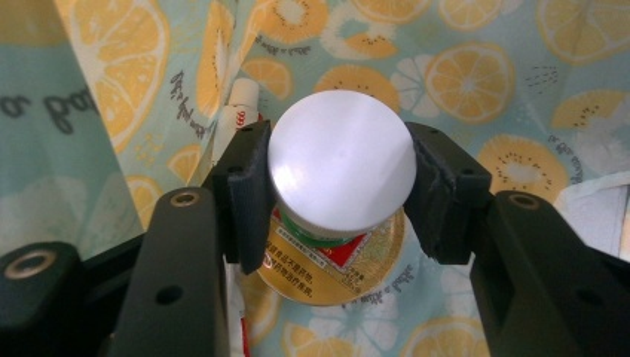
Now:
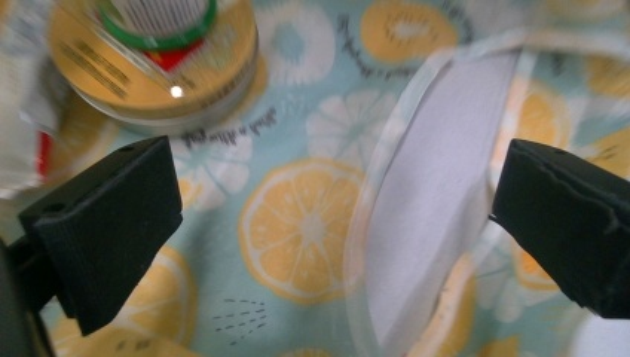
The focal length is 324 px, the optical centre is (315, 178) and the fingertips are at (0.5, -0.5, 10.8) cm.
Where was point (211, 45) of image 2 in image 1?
[373, 236]
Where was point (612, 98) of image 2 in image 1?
out of view
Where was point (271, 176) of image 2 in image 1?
[417, 333]
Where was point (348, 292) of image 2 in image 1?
out of view
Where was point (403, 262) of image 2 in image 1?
out of view
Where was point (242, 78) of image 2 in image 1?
[393, 255]
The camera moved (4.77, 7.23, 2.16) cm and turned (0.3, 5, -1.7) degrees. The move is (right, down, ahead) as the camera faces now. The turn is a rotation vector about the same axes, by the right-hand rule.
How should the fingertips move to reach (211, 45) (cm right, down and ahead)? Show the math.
Same point in image 1: (373, 236)
Lens distortion: small
Corrected for the turn = (373, 236) rotated by (-0.3, -5, 1.7) degrees = (342, 238)
Disparity in y = 238 - 45 = 193 px
Pixels from centre = 238 - 178 = 60 px
Depth = (focal length × move down - pixels from centre × move ahead) / disparity = (324 × 7.23 - 60 × 2.16) / 193 = (2342.52 - 129.6) / 193 = 2212.92 / 193 = 11.5 cm
Right of the camera = (x - centre x) × depth / focal length = (211 - 315) × 11.5 / 324 = -3.7 cm
Down from the camera = (y - centre y) × depth / focal length = (45 - 178) × 11.5 / 324 = -4.7 cm
From the fingertips = (right, down, depth) - fingertips = (-3.7, -4.7, 11.5) - (0.5, -0.5, 10.8) = (-4.2, -4.2, 0.7) cm
Between the fingers? no
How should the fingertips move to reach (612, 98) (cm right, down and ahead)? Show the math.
Same point in image 1: out of view, so can't triangulate
Depth by eye ≈ 14.7 cm
Right of the camera ≈ 13.7 cm
Down from the camera ≈ -3.7 cm
From the fingertips = (right, down, depth) - fingertips = (13.7, -3.7, 14.7) - (0.5, -0.5, 10.8) = (13.2, -3.2, 3.9) cm
Between the fingers? no
